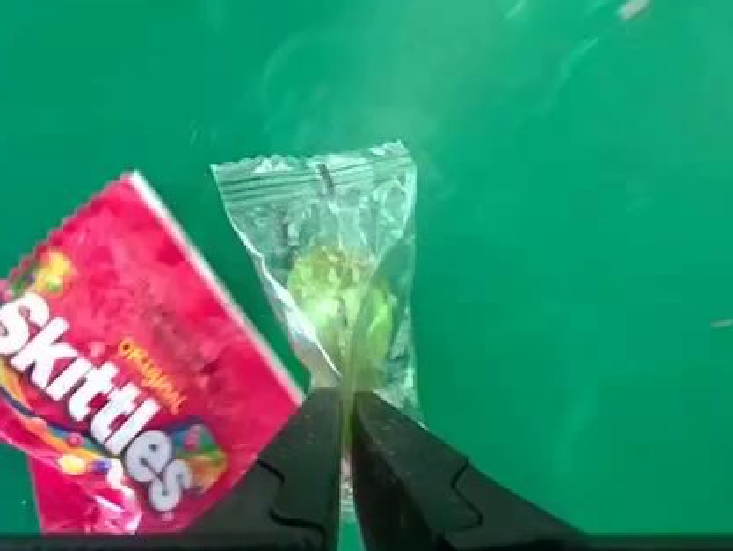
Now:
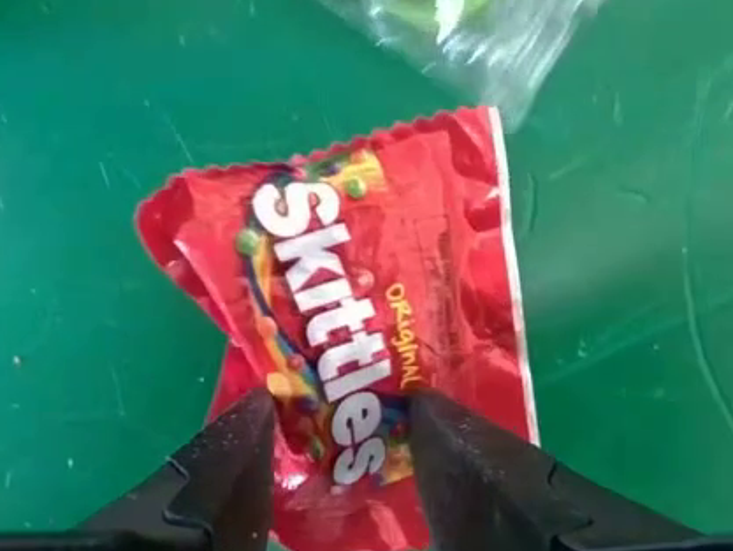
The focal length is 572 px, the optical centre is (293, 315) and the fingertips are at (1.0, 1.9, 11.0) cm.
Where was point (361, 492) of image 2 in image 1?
[187, 506]
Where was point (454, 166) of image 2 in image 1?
[125, 229]
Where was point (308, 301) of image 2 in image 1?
[59, 389]
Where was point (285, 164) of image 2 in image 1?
out of view
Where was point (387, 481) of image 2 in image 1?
[206, 487]
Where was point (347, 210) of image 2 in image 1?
[55, 305]
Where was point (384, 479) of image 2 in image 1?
[202, 487]
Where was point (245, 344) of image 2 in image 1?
[28, 448]
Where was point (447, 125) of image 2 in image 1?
[104, 203]
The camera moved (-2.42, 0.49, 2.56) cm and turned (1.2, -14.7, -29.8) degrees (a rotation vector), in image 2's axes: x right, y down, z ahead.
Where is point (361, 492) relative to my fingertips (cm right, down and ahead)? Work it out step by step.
In image 1: (187, 506)
Lens distortion: small
Corrected for the turn = (187, 506) rotated by (-1.2, 14.7, 29.8) degrees = (247, 473)
Shift in x = 247 - 361 = -114 px
Pixels from centre = 247 - 293 = -46 px
Depth = (focal length * move right - pixels from centre * move ahead) / shift = (572 * (-2.42) - (-46) * 2.56) / (-114) = (-1384.24 - (-117.76)) / (-114) = -1266.48 / (-114) = 11.1 cm
Right of the camera = (x - centre x) * depth / focal length = (361 - 293) * 11.1 / 572 = 1.3 cm
Down from the camera = (y - centre y) * depth / focal length = (492 - 315) * 11.1 / 572 = 3.4 cm
From the fingertips = (right, down, depth) - fingertips = (1.3, 3.4, 11.1) - (1.0, 1.9, 11.0) = (0.3, 1.5, 0.1) cm
Between the fingers? maybe
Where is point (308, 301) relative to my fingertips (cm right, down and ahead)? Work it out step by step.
In image 1: (59, 389)
Lens distortion: small
Corrected for the turn = (59, 389) rotated by (-1.2, 14.7, 29.8) degrees = (203, 313)
Shift in x = 203 - 308 = -105 px
Pixels from centre = 203 - 293 = -90 px
Depth = (focal length * move right - pixels from centre * move ahead) / shift = (572 * (-2.42) - (-90) * 2.56) / (-105) = (-1384.24 - (-230.4)) / (-105) = -1153.84 / (-105) = 11.0 cm
Right of the camera = (x - centre x) * depth / focal length = (308 - 293) * 11.0 / 572 = 0.3 cm
Down from the camera = (y - centre y) * depth / focal length = (301 - 315) * 11.0 / 572 = -0.3 cm
From the fingertips = (right, down, depth) - fingertips = (0.3, -0.3, 11.0) - (1.0, 1.9, 11.0) = (-0.7, -2.2, 0.0) cm
Between the fingers? no
